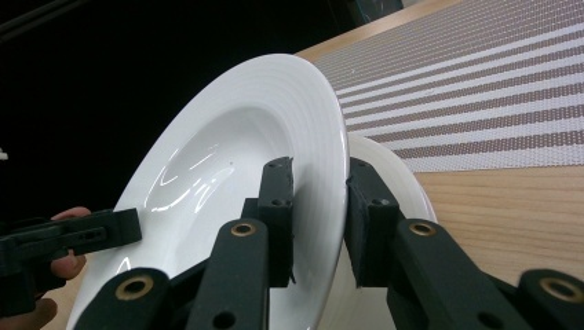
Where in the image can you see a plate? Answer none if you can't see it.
(227, 165)

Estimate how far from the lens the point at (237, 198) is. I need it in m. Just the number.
0.190

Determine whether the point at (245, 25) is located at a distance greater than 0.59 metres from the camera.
yes

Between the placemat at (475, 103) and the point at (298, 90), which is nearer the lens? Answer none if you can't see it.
point at (298, 90)

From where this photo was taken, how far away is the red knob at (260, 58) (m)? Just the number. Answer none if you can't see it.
none

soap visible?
no

